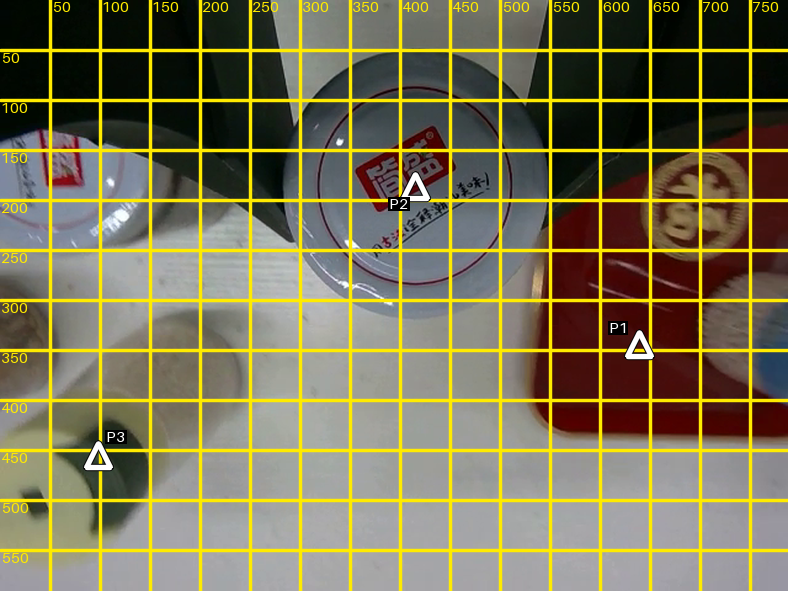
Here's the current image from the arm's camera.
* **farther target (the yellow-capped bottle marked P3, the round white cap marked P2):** the yellow-capped bottle
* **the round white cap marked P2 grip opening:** 58 mm
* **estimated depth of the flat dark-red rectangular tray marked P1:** 258 mm
